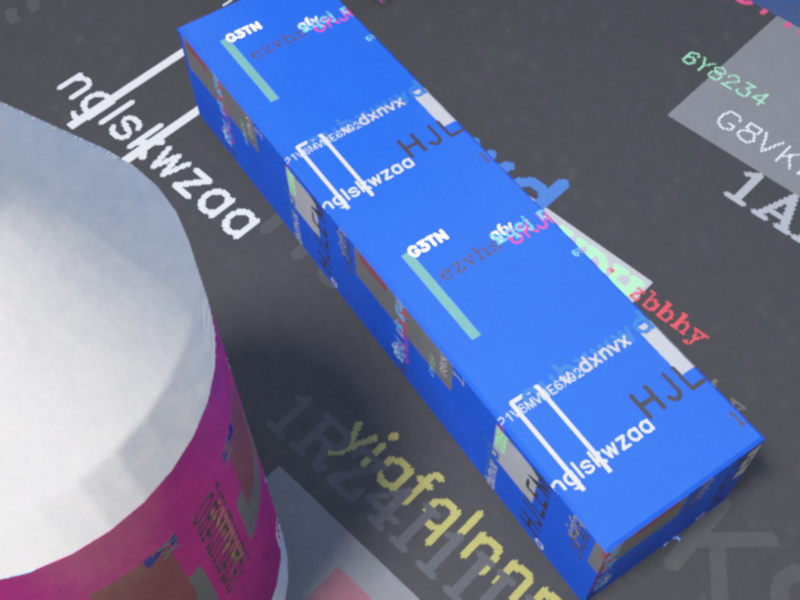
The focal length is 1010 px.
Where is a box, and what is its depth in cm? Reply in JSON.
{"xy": [470, 288], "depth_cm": 23.5}
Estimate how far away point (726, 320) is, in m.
0.271
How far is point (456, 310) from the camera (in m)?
0.232
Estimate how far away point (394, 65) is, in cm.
27.5
